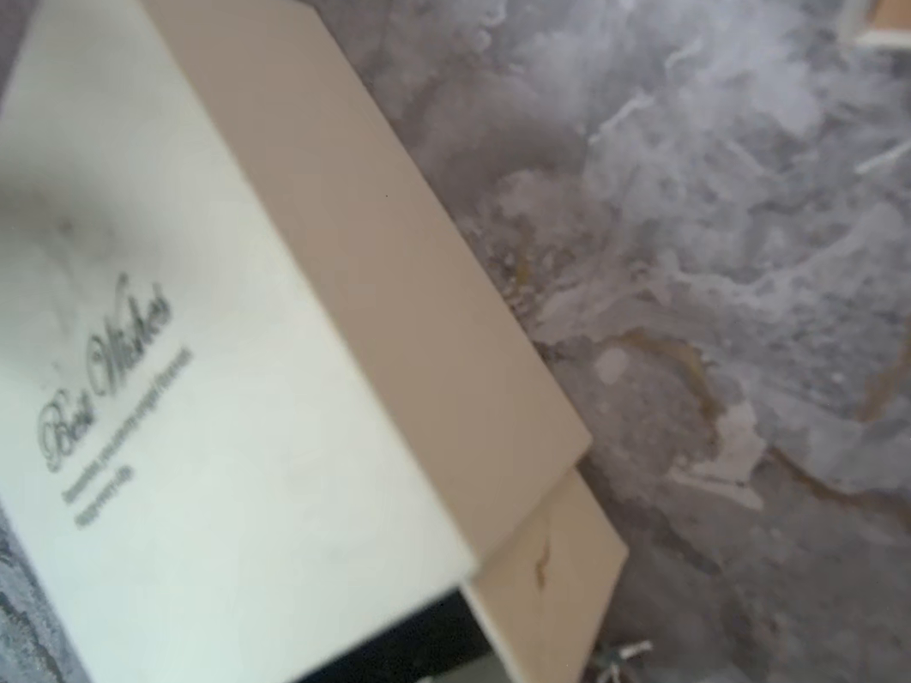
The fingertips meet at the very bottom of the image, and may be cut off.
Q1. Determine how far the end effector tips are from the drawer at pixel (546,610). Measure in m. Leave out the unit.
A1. 0.037

